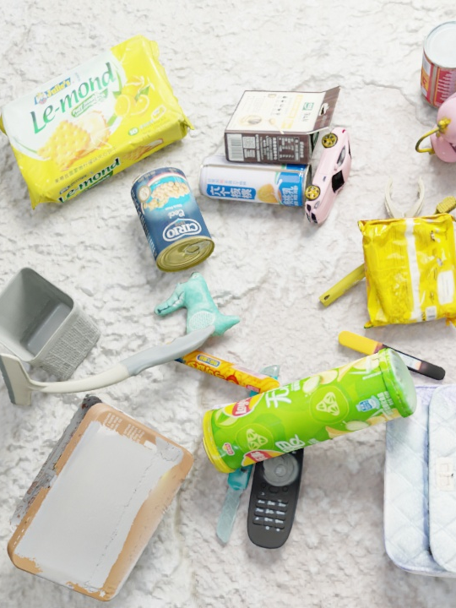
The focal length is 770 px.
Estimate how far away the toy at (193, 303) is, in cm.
93.5
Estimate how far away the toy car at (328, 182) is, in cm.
93.6
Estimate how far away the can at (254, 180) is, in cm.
95.7
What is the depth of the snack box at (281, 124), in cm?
94.7
